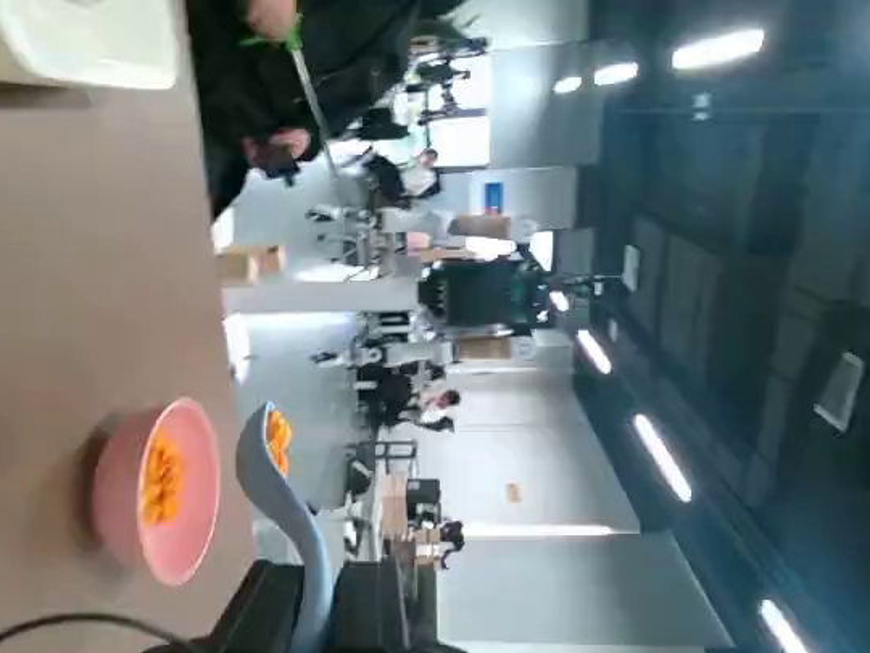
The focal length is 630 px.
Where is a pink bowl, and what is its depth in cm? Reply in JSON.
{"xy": [171, 547], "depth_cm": 49.4}
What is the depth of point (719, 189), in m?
5.556
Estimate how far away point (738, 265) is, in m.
5.217
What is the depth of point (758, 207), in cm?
496.2
